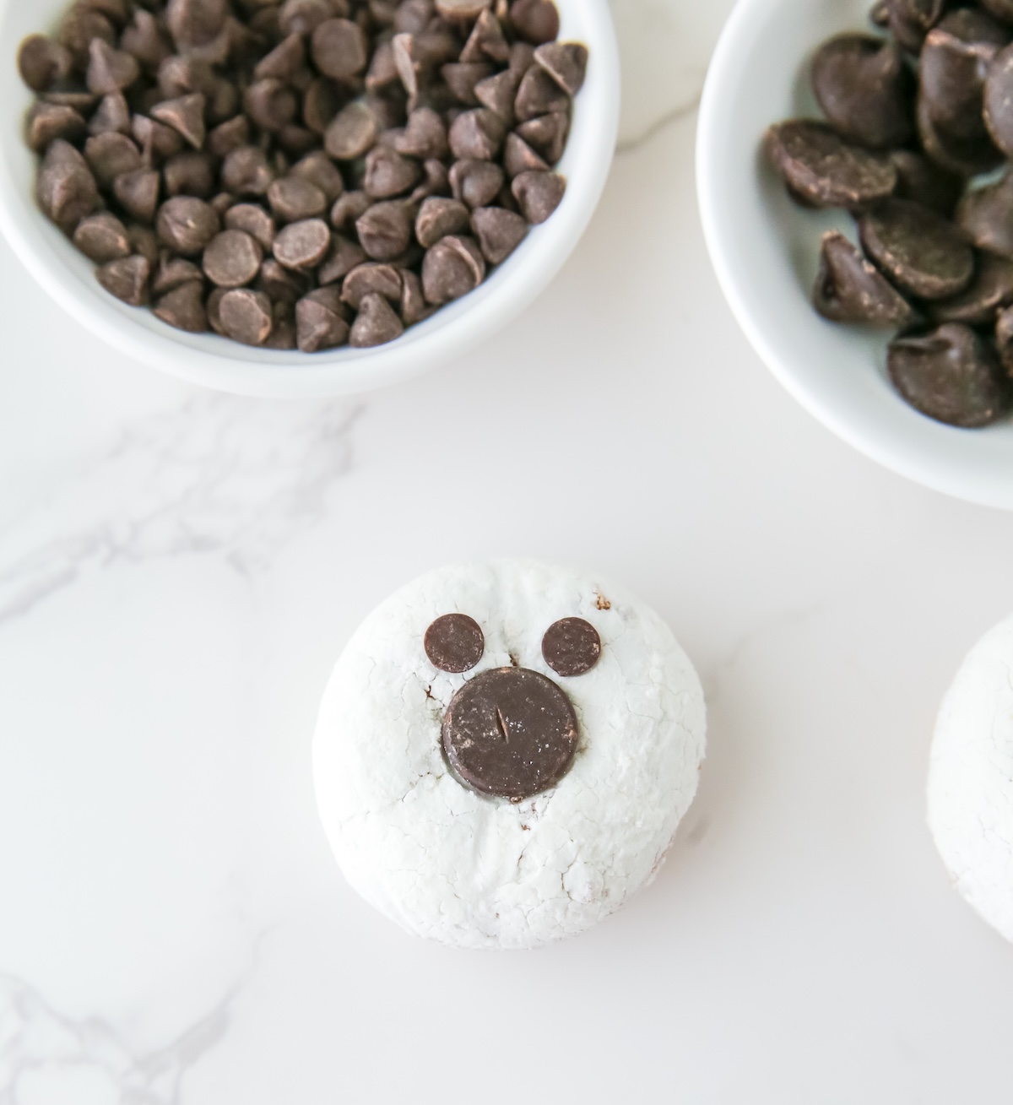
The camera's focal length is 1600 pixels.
How far should the jaws open to grab the powdered sugar cookie at column 506, row 753 in centimeters?
Around 4.9 cm, I'd say.
I'd like the distance from the camera to the flat chocolate disc at column 509, row 733. I need it in centimeters.
About 19.1 cm from the camera.
How wide is the flat chocolate disc at column 509, row 733, so I know how far to open the claw in centimeters?
Maybe 1.6 cm.
distance camera the powdered sugar cookie at column 506, row 753
I need it in centimeters.
I'd estimate 19.1 cm.
